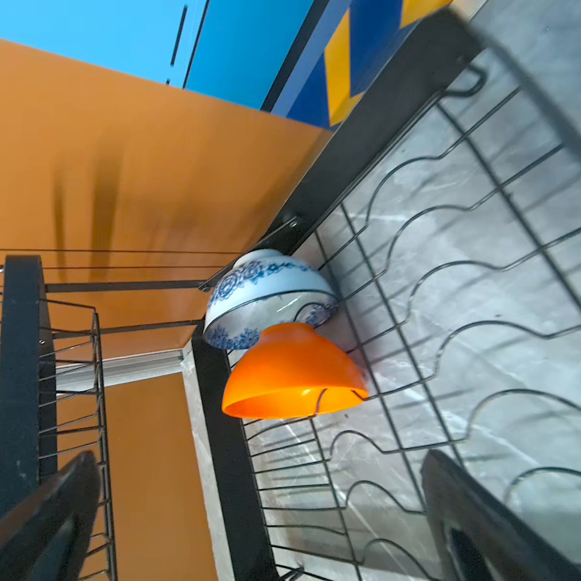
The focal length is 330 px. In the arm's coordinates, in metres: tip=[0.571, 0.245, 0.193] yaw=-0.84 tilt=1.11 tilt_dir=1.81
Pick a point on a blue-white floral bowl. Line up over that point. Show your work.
Blue-white floral bowl: pixel (268, 292)
Going straight down, the gripper lands at: (526, 373)
Offset right in the picture ≈ -0.114 m
Offset up in the picture ≈ 0.039 m
Picture right, in the arm's axes = (cos(yaw), sin(yaw)) = (cos(-0.84), sin(-0.84)) = (0.667, -0.745)
Picture up, in the arm's axes = (-sin(yaw), cos(yaw)) = (0.745, 0.667)
Move = offset right × picture right + offset up × picture up = -0.114 × (0.667, -0.745) + 0.039 × (0.745, 0.667) = (-0.047, 0.111) m
Target = tip + move = (0.571, 0.245) + (-0.047, 0.111) = (0.524, 0.356) m
Length of the move = √((-0.047)² + 0.111²) = 0.121 m
Lined up before the move (within 0.02 m)? 0.121 ≥ 0.02, so no
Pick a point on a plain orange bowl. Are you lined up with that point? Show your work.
Plain orange bowl: pixel (291, 372)
Going straight down, the gripper lands at: (526, 373)
Offset right in the picture ≈ -0.094 m
Offset up in the picture ≈ -0.009 m
Picture right, in the arm's axes = (cos(yaw), sin(yaw)) = (cos(-0.84), sin(-0.84)) = (0.667, -0.745)
Picture up, in the arm's axes = (-sin(yaw), cos(yaw)) = (0.745, 0.667)
Move = offset right × picture right + offset up × picture up = -0.094 × (0.667, -0.745) + (-0.009) × (0.745, 0.667) = (-0.069, 0.064) m
Target = tip + move = (0.571, 0.245) + (-0.069, 0.064) = (0.502, 0.309) m
Length of the move = √((-0.069)² + 0.064²) = 0.094 m
Lined up (within 0.02 m)? 0.094 ≥ 0.02, so no
